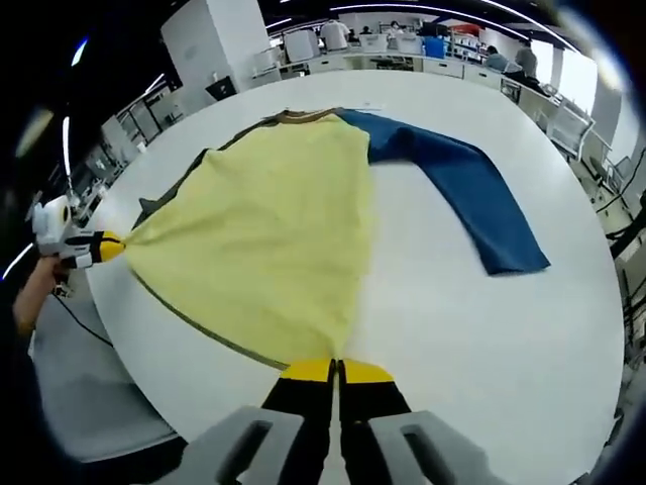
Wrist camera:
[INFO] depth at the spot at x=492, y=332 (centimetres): 12
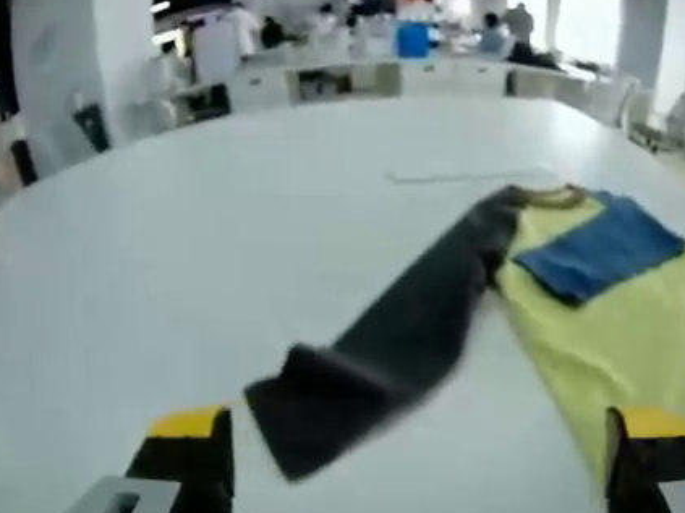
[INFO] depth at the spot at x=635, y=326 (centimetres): 23
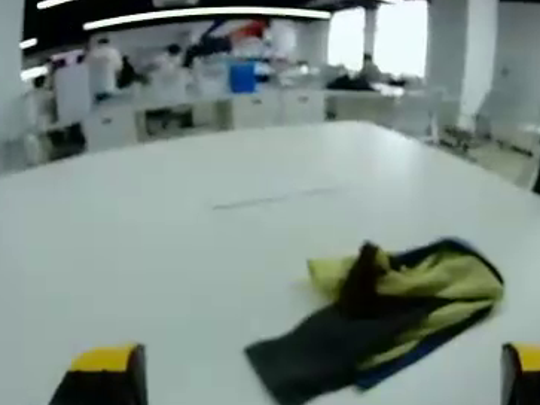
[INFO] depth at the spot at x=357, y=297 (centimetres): 30
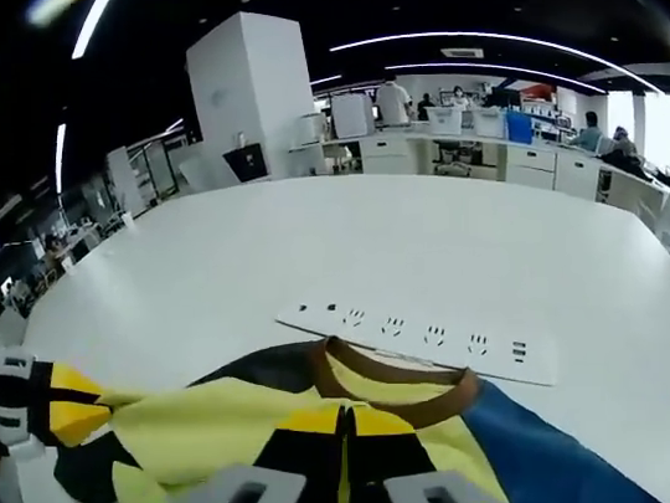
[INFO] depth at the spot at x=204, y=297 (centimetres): 35
